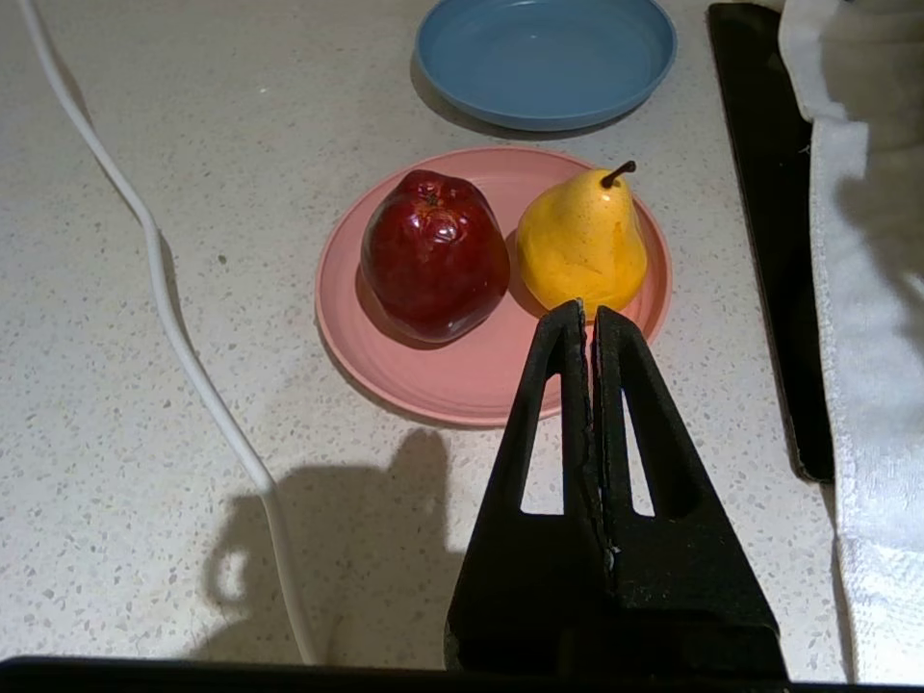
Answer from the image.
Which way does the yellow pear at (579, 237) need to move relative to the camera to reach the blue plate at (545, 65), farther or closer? farther
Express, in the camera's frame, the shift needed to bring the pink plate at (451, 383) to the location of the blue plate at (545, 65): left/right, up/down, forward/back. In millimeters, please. right: 51 millimetres, then up: 225 millimetres, then forward: 149 millimetres
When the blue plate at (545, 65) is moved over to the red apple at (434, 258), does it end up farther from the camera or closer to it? closer
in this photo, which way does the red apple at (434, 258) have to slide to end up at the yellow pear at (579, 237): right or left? right
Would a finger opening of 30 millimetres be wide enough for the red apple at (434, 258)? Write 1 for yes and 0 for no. 0
